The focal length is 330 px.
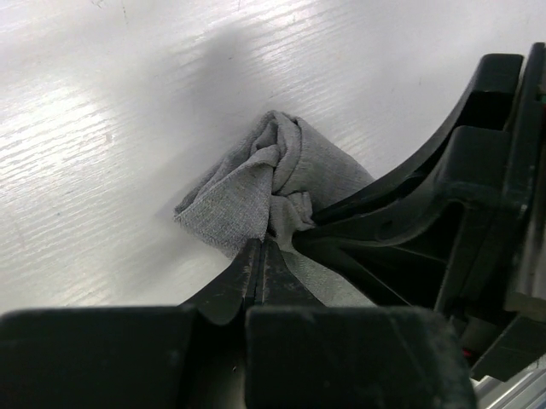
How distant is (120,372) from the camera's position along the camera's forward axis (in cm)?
3.0

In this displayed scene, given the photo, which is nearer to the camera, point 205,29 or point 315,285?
point 205,29

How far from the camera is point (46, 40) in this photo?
0.133 metres

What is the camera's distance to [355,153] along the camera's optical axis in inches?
7.81

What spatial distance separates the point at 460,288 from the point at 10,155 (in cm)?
17.5

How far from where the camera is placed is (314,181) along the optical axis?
168mm

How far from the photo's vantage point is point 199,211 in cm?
14.8

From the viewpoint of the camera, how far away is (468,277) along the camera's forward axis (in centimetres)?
8.7

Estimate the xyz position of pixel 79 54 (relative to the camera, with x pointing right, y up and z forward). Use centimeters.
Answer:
(-8.2, 6.5, 13.8)

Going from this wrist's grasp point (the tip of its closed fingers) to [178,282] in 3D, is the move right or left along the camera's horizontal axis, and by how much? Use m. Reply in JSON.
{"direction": "left", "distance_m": 0.046}

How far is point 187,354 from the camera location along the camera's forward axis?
0.036 m

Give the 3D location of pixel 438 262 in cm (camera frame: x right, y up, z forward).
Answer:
(5.6, -1.8, 11.4)

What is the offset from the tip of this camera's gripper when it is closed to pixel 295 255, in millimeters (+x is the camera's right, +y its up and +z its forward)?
(16, -8, 26)

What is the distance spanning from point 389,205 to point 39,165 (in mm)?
145

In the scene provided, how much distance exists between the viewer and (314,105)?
18.1 cm

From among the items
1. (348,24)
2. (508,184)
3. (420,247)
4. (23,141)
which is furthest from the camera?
(348,24)

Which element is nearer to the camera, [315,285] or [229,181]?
[229,181]

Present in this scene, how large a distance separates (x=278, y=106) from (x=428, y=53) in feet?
0.337

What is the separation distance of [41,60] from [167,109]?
0.051 meters

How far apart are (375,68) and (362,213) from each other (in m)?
0.097

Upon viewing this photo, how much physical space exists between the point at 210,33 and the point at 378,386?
16.3 cm

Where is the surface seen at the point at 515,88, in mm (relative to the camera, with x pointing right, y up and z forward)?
(62, 31, 85)

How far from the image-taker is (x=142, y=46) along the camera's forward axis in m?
0.146

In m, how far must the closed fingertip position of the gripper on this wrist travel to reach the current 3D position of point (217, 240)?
0.020

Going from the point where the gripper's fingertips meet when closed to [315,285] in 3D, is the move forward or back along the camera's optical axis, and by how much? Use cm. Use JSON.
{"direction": "forward", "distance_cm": 3.6}

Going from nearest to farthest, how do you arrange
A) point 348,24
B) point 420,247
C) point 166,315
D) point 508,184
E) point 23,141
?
point 166,315
point 508,184
point 420,247
point 23,141
point 348,24
